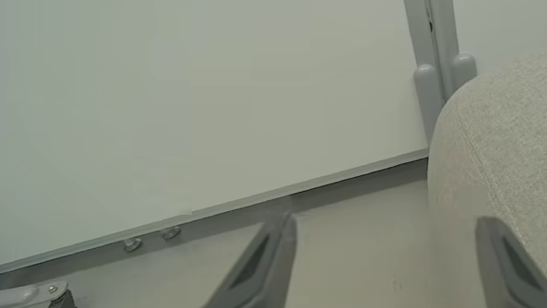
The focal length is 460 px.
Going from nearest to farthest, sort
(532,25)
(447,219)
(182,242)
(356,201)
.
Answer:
(447,219), (532,25), (356,201), (182,242)

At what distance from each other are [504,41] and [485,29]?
39 millimetres

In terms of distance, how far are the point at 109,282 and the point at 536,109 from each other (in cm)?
89.1

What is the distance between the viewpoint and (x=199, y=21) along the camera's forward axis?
745 millimetres

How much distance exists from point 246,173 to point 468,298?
0.614 meters

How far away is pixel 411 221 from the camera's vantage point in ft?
2.512

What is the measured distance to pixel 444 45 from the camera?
71.4cm

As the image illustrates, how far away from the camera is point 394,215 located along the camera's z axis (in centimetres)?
79.8

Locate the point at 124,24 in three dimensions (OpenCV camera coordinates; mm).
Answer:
(-220, -195, 760)

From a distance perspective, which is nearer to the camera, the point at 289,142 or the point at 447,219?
the point at 447,219

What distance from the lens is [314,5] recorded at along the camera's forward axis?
0.712m

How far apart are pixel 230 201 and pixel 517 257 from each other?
32.94 inches

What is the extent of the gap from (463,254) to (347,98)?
506 mm

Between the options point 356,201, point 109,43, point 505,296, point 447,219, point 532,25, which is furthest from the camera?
point 356,201

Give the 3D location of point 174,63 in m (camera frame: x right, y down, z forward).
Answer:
(-0.152, -0.143, 0.780)

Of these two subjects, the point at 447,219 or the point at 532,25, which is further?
the point at 532,25

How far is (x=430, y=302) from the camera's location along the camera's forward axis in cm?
60.8

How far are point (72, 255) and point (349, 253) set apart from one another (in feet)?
2.210

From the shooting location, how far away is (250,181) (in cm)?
87.9

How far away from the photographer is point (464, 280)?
0.297m

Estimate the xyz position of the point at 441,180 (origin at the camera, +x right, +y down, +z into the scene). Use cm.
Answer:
(15.1, 2.3, 39.2)

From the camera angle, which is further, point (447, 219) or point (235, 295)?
point (447, 219)

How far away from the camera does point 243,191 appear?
0.891m
